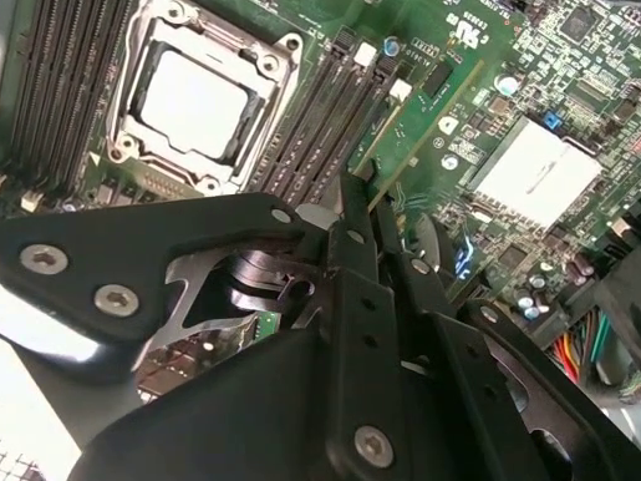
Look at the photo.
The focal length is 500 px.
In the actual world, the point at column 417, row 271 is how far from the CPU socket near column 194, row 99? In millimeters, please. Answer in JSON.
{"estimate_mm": 150}
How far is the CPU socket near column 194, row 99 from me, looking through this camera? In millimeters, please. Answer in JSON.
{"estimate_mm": 231}
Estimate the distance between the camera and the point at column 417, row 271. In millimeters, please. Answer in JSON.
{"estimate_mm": 132}
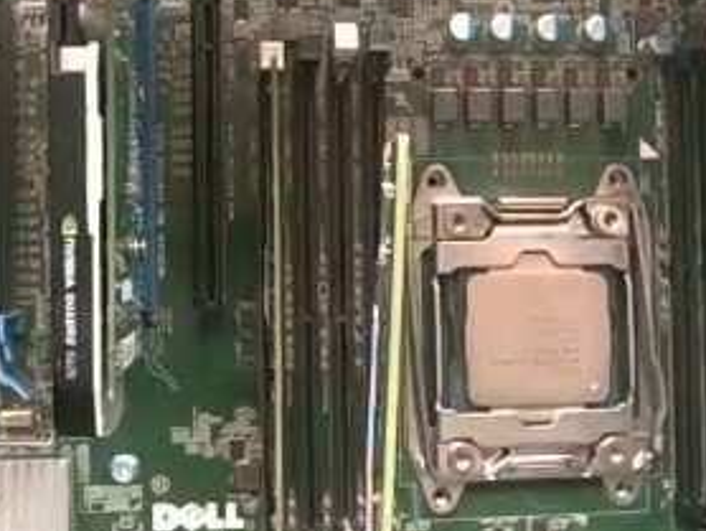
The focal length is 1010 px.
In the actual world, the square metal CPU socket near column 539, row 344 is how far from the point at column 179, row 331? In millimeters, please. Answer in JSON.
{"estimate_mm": 106}
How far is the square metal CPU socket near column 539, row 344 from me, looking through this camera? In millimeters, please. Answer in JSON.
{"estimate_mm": 301}
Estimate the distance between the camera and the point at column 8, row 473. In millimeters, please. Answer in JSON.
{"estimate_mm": 282}
